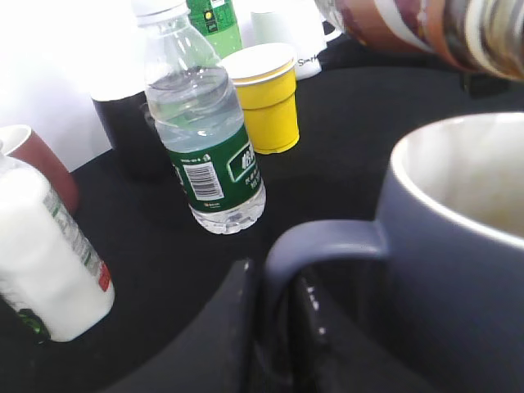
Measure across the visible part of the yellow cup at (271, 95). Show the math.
Physical span ≈ 10.5 cm
Endpoints: (254, 45), (290, 148)
Span in pixels = √((290 - 254)² + (148 - 45)²) = 109 px
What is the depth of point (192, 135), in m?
0.256
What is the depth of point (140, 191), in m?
0.377
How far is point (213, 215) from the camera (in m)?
0.292
